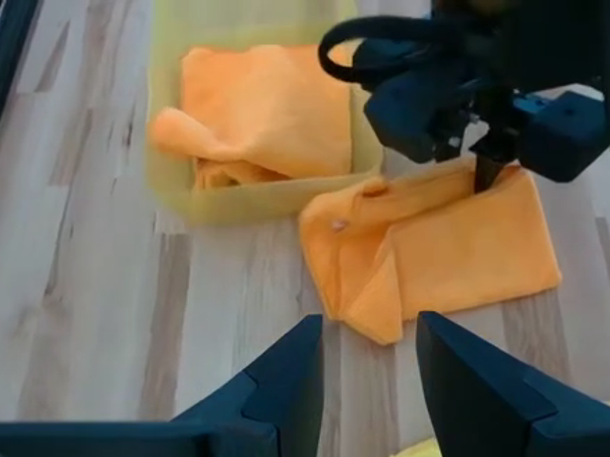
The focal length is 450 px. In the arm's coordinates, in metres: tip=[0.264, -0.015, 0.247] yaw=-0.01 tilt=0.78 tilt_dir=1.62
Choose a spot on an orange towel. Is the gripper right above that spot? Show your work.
Orange towel: at (420, 247)
Where the gripper would land: (361, 418)
Error right in the picture ≈ 0.050 m
Error up in the picture ≈ 0.125 m
Picture right, in the arm's axes = (cos(yaw), sin(yaw)) = (cos(-0.01), sin(-0.01)) = (1.000, -0.010)
Picture up, in the arm's axes = (-sin(yaw), cos(yaw)) = (0.010, 1.000)
Move = error right × picture right + error up × picture up = 0.050 × (1.000, -0.010) + 0.125 × (0.010, 1.000) = (0.051, 0.124) m
Target = tip + move = (0.264, -0.015) + (0.051, 0.124) = (0.315, 0.109) m
Length of the move = √(0.051² + 0.124²) = 0.134 m
Lined up (within 0.02 m)? 0.134 ≥ 0.02, so no
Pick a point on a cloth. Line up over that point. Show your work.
Cloth: at (259, 124)
Where the gripper would land: (361, 418)
Error right in the picture ≈ -0.078 m
Error up in the picture ≈ 0.225 m
Picture right, in the arm's axes = (cos(yaw), sin(yaw)) = (cos(-0.01), sin(-0.01)) = (1.000, -0.010)
Picture up, in the arm's axes = (-sin(yaw), cos(yaw)) = (0.010, 1.000)
Move = error right × picture right + error up × picture up = -0.078 × (1.000, -0.010) + 0.225 × (0.010, 1.000) = (-0.076, 0.226) m
Target = tip + move = (0.264, -0.015) + (-0.076, 0.226) = (0.188, 0.211) m
Length of the move = √((-0.076)² + 0.226²) = 0.238 m
Already lined up (within 0.02 m)? 0.238 ≥ 0.02, so no
